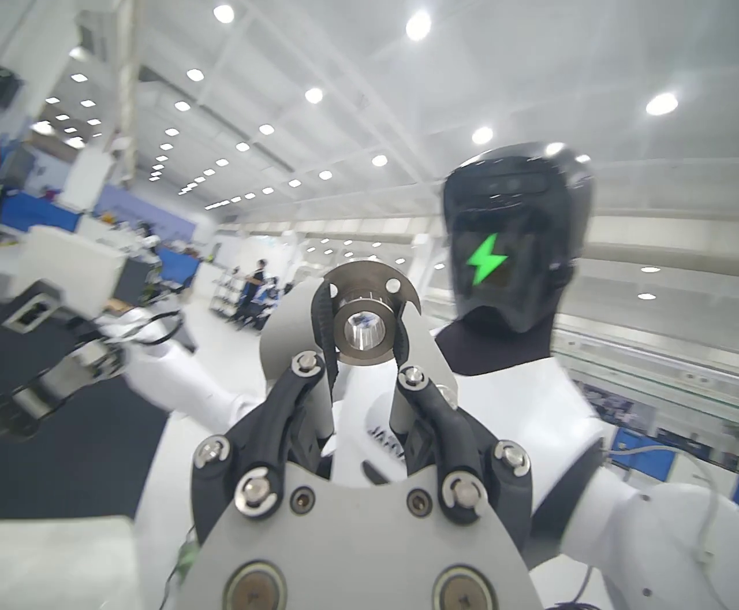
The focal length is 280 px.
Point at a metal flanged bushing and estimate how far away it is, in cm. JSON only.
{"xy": [370, 293], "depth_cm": 13.0}
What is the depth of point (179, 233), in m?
7.155
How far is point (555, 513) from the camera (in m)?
0.231
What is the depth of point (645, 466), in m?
4.984
